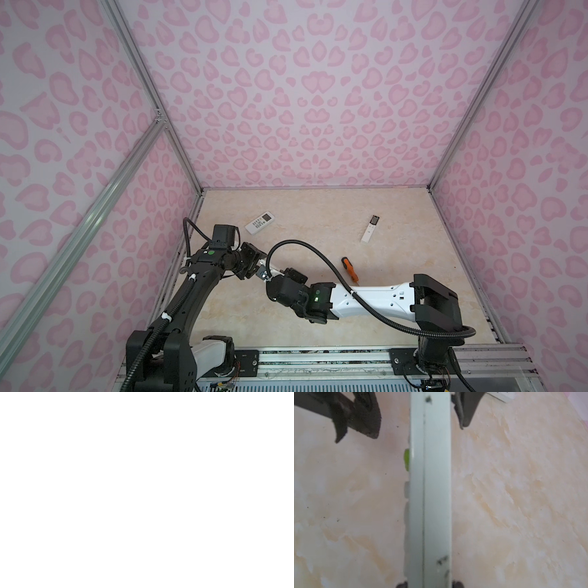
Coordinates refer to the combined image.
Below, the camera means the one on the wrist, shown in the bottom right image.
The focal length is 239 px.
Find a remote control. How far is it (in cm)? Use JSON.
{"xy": [429, 488], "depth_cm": 8.2}
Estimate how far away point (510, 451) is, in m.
0.359
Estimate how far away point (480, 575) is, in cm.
26.2
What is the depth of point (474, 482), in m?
0.304
